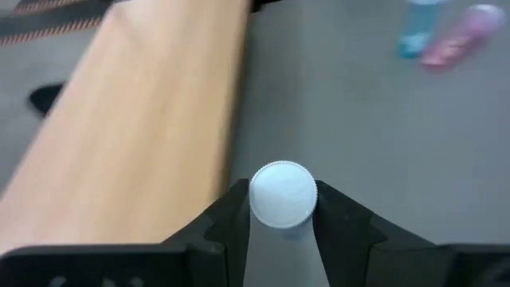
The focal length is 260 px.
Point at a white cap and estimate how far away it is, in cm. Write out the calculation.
Position in the image: (282, 183)
Edges: (282, 161), (282, 228)
Size in pixels = 228 - 161 = 67 px
Actual size ≈ 2.5 cm
Distance from the camera = focal length × actual size / size in pixels = 260 × 2.5 / 67 = 9.7 cm
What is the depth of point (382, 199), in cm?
18.4
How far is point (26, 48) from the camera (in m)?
2.302
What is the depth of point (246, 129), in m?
0.242
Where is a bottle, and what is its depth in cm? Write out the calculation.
Position in the image: (417, 33)
Edges: (405, 24), (432, 30)
Size in pixels = √((432 - 405)² + (30 - 24)²) = 28 px
Actual size ≈ 2.3 cm
Distance from the camera = focal length × actual size / size in pixels = 260 × 2.3 / 28 = 21.4 cm
